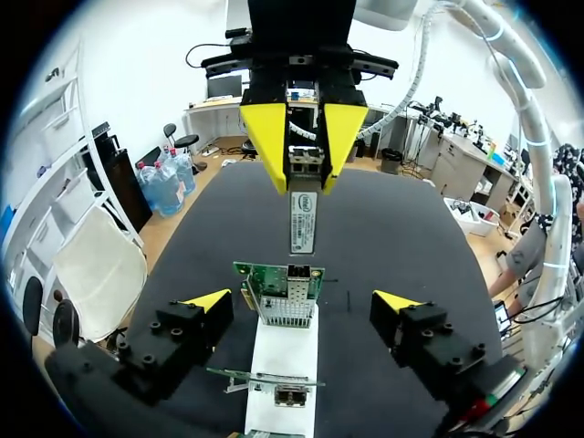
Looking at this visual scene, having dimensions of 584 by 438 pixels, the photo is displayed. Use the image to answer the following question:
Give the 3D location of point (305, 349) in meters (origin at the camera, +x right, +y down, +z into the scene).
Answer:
(0.005, 0.155, 0.199)

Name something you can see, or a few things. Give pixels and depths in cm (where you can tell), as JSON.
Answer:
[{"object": "optical module", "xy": [303, 219]}, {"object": "green network card", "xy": [282, 291], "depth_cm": 15.5}]

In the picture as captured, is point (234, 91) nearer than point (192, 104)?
No

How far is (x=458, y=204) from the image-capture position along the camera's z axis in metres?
1.440

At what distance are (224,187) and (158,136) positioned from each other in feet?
6.890

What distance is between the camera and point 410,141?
6.794ft

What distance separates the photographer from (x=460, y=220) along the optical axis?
1.292m

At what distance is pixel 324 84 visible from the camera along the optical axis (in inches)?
4.17

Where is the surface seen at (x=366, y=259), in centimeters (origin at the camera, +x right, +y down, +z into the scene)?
(11.6, 6.4, 32.1)

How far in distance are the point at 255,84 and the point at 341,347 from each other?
0.965 feet

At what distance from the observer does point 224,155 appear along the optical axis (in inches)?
92.68

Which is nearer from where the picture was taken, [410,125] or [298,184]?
[298,184]

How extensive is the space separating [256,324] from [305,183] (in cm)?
21.4

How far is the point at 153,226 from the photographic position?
1.362 metres

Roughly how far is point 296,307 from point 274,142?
140mm

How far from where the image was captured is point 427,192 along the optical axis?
495 millimetres

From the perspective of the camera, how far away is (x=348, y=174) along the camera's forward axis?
52.4 cm

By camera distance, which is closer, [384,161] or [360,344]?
[360,344]
